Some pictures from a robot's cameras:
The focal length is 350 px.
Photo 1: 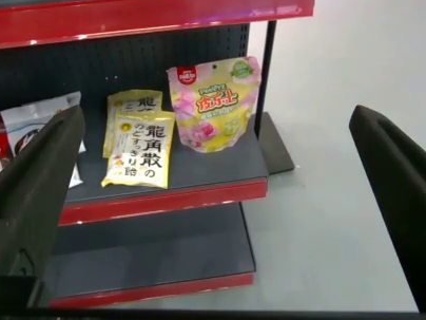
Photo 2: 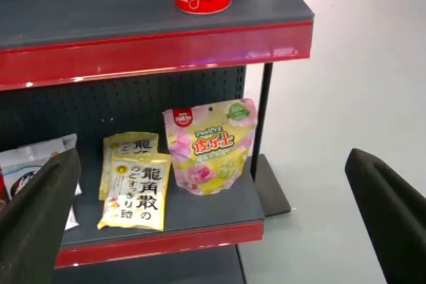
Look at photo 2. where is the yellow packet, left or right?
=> left
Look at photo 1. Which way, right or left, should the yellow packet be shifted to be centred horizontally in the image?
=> right
